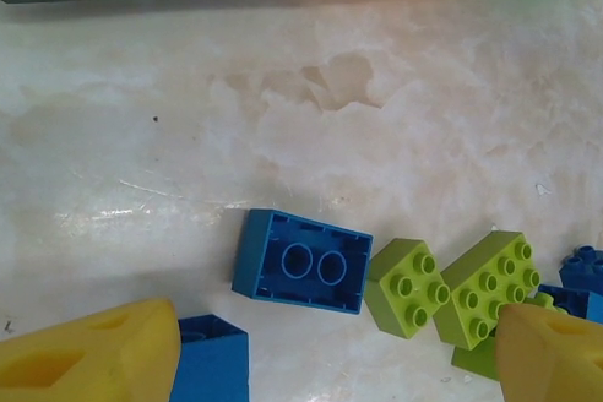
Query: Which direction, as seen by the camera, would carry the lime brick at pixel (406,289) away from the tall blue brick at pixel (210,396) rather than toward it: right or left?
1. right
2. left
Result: 1
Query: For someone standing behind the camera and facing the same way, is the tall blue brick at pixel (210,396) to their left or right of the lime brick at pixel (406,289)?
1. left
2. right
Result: 1
